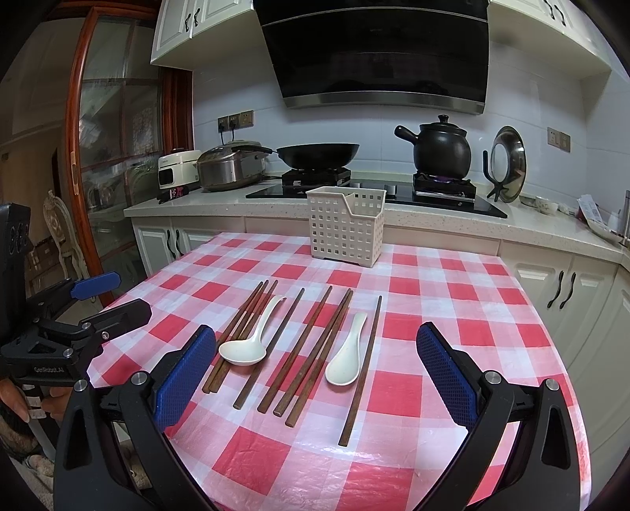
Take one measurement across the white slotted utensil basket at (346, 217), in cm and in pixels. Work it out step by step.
Actual size: about 16.3 cm
Opposite edges: (341, 260), (346, 187)
Size in pixels = sqrt((346 - 341)^2 + (260 - 187)^2) = 73 px
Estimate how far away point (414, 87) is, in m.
0.744
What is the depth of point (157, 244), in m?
0.948
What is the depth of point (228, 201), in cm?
72.6
